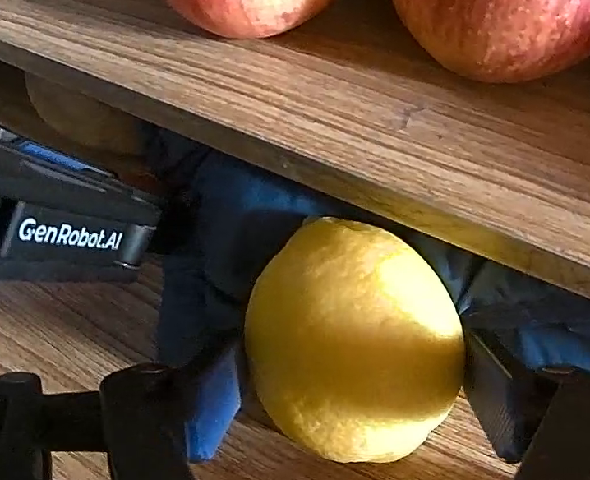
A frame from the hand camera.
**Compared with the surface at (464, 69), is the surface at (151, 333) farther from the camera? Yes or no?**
yes

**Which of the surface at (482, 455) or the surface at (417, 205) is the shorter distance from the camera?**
the surface at (417, 205)

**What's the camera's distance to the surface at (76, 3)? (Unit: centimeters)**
19.9 centimeters

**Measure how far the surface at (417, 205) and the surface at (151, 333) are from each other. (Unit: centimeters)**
10.1 centimeters

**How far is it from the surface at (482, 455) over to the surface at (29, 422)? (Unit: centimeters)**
13.1 centimeters

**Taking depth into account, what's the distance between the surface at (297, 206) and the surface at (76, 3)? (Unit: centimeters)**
11.4 centimeters

